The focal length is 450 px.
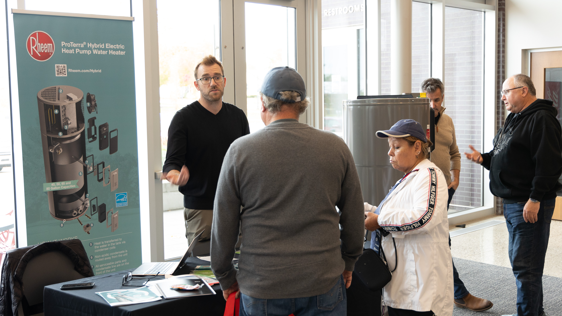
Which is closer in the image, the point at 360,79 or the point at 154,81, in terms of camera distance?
the point at 154,81

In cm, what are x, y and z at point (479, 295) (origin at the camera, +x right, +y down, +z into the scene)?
(159, 110, 362)

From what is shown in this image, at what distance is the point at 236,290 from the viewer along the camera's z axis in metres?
1.66

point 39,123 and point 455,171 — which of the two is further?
point 455,171

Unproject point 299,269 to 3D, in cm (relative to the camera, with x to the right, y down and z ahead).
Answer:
(6, 37, 147)

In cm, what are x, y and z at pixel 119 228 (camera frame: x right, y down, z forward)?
(-118, 51, 328)

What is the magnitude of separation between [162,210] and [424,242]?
2.44m

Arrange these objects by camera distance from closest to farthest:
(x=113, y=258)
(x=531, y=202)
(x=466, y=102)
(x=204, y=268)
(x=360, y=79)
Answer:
1. (x=204, y=268)
2. (x=531, y=202)
3. (x=113, y=258)
4. (x=360, y=79)
5. (x=466, y=102)

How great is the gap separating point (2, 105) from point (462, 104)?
18.8ft

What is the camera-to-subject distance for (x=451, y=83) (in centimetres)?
645

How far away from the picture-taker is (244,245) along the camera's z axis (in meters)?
1.53

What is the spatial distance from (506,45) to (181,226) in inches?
210

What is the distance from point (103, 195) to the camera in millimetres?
3191

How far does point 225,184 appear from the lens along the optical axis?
1482mm

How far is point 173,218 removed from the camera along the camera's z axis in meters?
4.03

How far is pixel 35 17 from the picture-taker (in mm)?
2887

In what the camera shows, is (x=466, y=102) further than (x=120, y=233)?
Yes

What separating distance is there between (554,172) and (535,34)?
14.2 feet

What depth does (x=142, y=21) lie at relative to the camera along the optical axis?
356cm

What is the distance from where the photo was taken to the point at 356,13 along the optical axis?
5500 millimetres

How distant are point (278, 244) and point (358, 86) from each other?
4355 millimetres

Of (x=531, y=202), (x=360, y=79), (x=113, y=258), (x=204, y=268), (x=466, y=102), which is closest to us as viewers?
(x=204, y=268)

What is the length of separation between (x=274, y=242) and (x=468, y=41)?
6059mm
